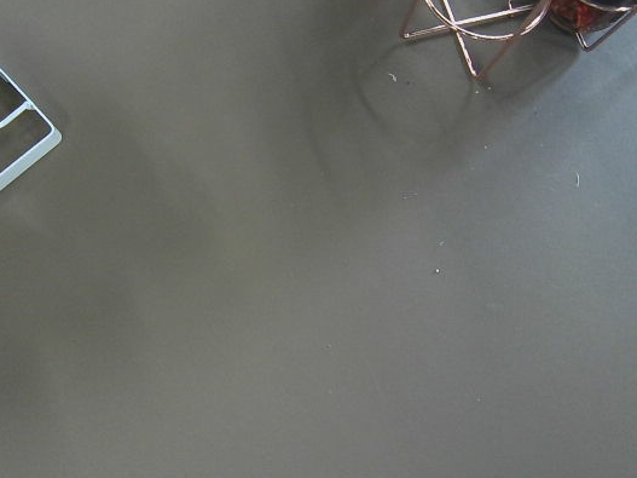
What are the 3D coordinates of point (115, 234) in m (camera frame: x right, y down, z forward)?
(-0.130, -0.003, 0.358)

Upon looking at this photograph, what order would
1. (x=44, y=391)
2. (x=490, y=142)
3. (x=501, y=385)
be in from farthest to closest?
(x=490, y=142) > (x=501, y=385) > (x=44, y=391)

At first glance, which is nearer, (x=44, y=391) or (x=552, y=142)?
(x=44, y=391)

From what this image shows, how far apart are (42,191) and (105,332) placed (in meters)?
0.10

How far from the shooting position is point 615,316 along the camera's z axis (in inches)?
14.99

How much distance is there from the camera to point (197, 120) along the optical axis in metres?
0.38

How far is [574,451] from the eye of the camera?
36.1 centimetres

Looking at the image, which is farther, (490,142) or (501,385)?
(490,142)

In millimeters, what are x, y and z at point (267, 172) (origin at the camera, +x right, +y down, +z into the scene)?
(-34, -44, 375)

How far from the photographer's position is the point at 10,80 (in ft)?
1.18

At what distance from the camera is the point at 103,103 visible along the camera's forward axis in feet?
1.22

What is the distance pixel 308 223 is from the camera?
1.220 feet

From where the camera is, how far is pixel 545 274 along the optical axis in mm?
381

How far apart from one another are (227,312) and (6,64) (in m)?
0.22

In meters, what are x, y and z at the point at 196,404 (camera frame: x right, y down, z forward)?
(-0.075, 0.101, 0.345)

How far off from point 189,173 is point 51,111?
0.10 metres

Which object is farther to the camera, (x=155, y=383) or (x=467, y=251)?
(x=467, y=251)

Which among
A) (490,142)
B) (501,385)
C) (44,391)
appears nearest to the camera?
(44,391)

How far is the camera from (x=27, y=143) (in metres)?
0.36

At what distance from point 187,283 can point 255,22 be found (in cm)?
18.9

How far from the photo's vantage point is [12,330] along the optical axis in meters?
0.34

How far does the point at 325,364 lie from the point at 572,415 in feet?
0.53

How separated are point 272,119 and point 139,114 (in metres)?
0.09
